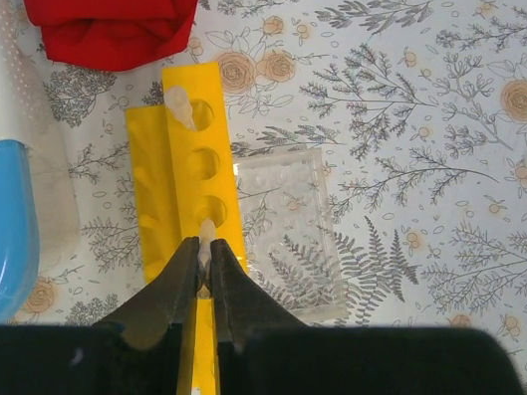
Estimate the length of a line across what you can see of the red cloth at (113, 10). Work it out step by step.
Actual size ≈ 13.5 cm
Edges: (27, 10), (194, 10)
Size in the image = 194 - 27 = 167 px
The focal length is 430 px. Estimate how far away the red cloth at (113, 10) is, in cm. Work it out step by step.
Depth = focal length * actual size / size in the image = 430 * 13.5 / 167 = 34.8 cm
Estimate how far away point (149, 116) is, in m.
0.352
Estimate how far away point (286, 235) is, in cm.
36.3
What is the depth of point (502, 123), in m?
0.380
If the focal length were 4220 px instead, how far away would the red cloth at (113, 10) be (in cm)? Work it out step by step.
Depth = focal length * actual size / size in the image = 4220 * 13.5 / 167 = 341.1 cm
